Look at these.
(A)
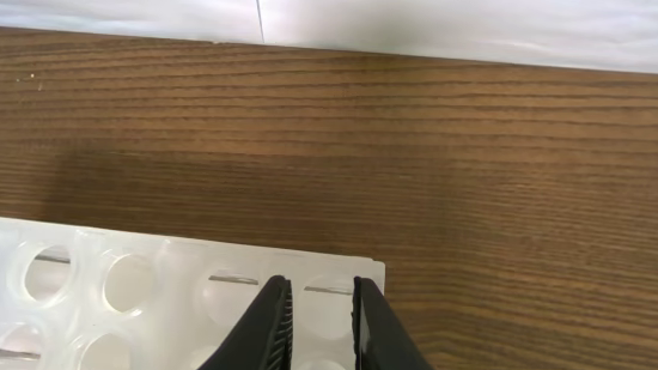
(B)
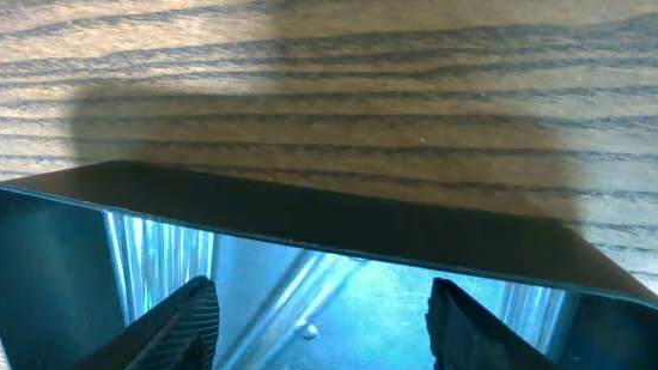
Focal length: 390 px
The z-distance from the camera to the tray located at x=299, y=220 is 9 centimetres.
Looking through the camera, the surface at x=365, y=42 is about 11 centimetres away.
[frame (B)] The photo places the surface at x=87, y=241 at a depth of 15 centimetres.
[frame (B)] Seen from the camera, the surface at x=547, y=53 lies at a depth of 10 centimetres.
